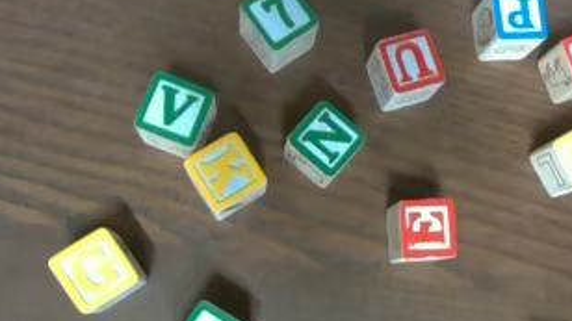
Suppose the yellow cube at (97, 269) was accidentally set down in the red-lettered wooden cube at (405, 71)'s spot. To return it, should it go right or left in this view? left
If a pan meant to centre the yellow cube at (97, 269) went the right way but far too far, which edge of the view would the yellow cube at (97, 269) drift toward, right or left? right
